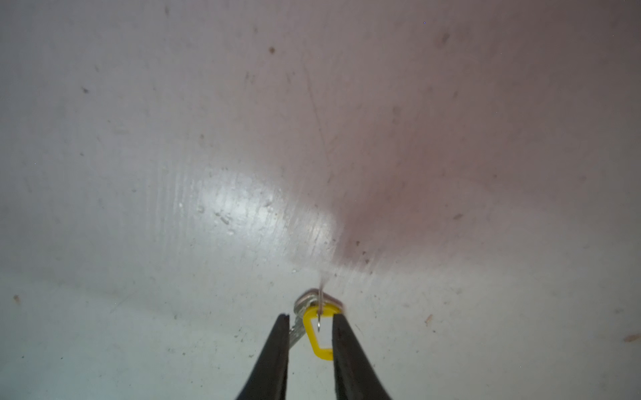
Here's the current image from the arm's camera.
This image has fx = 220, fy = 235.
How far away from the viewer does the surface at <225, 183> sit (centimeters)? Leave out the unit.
9.5
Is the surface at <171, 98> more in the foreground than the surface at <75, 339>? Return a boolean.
True
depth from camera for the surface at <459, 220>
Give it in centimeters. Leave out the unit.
9.7
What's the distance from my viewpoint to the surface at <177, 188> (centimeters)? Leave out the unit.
9.7
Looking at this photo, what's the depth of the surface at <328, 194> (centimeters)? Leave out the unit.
9.5
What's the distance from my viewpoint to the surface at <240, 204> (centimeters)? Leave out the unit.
9.9
